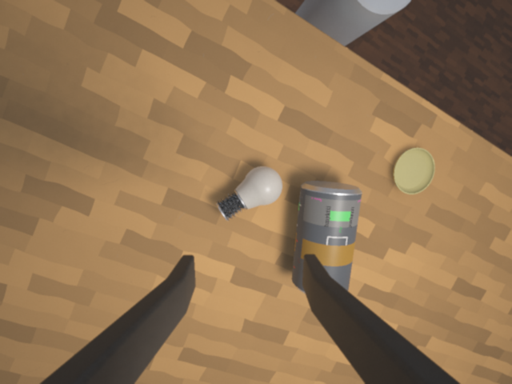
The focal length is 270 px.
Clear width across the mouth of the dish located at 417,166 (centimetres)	5.7
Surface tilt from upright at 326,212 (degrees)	61
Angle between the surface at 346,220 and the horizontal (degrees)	8
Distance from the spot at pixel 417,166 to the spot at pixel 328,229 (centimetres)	17.3
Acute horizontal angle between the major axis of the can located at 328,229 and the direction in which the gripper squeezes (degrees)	86
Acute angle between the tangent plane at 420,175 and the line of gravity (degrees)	89
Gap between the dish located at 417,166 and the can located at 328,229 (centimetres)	6.9
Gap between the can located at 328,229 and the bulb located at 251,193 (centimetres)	2.1
